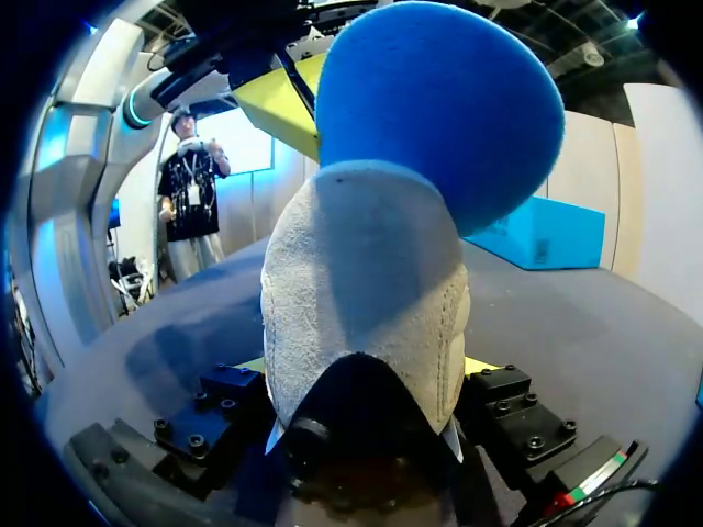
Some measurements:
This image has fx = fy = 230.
<question>Work out whether the surface at <216, 377> or the surface at <484, 338> is the more distant one. Tell me briefly.</question>
<answer>That would be the surface at <484, 338>.</answer>
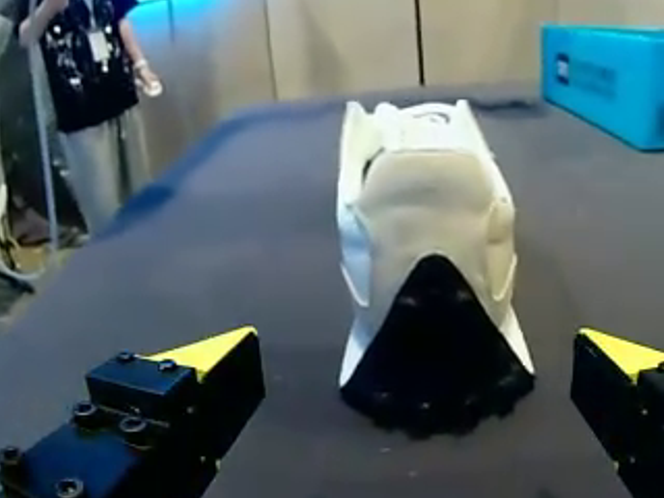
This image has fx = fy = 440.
<question>Work out whether the shoe near <430, 239> or the surface at <299, 316> is the more distant one. Tell me briefly.</question>
<answer>That would be the surface at <299, 316>.</answer>
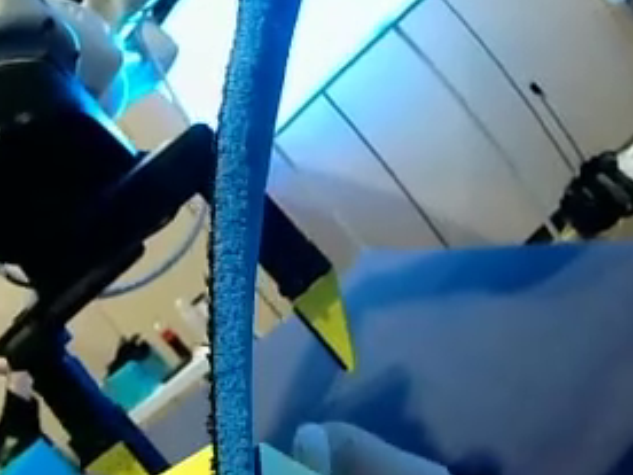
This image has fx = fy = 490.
<question>Work out whether the surface at <498, 228> or the insole near <246, 159> is the more distant one. Tell me briefly.</question>
<answer>That would be the surface at <498, 228>.</answer>
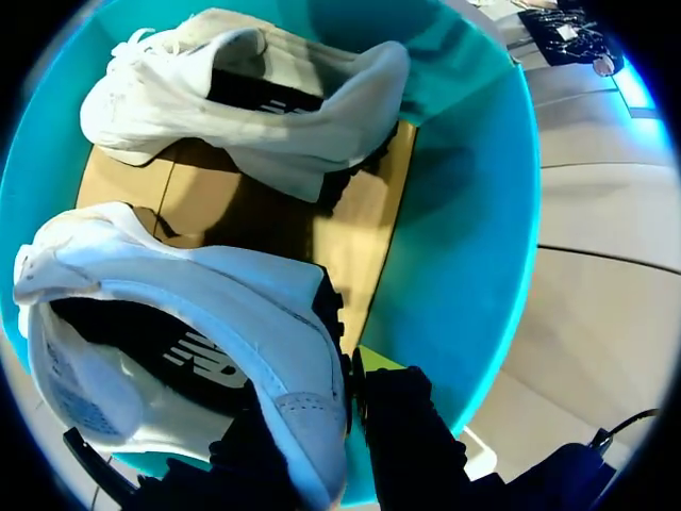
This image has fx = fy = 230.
<question>Work out whether the surface at <350, 341> or the surface at <420, 328> is the more distant one. Tell me briefly.</question>
<answer>That would be the surface at <350, 341>.</answer>
